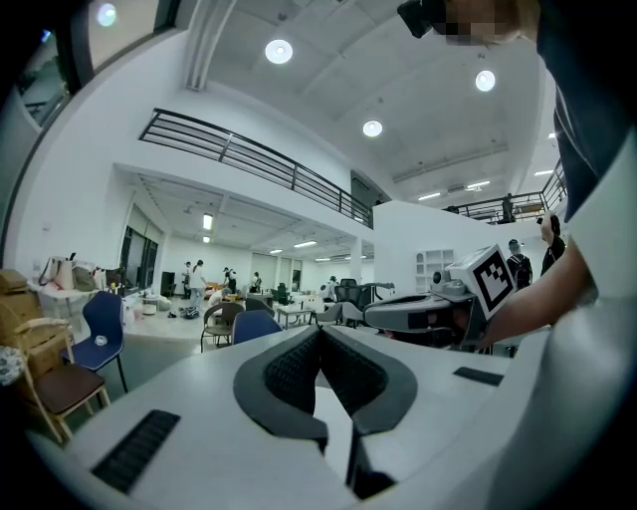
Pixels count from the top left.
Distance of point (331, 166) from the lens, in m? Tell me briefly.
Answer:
Point (331, 166) sits 5.25 m from the camera.
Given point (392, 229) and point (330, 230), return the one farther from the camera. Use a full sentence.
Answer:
In terms of distance to the camera, between point (392, 229) and point (330, 230) the larger belongs to point (392, 229).
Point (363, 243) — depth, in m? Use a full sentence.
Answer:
Seen from the camera, point (363, 243) lies at a depth of 6.09 m.
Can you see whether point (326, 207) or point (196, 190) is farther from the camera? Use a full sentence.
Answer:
Of point (326, 207) and point (196, 190), the more remote from the camera is point (326, 207).
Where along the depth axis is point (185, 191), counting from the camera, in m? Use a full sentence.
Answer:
Seen from the camera, point (185, 191) lies at a depth of 2.80 m.
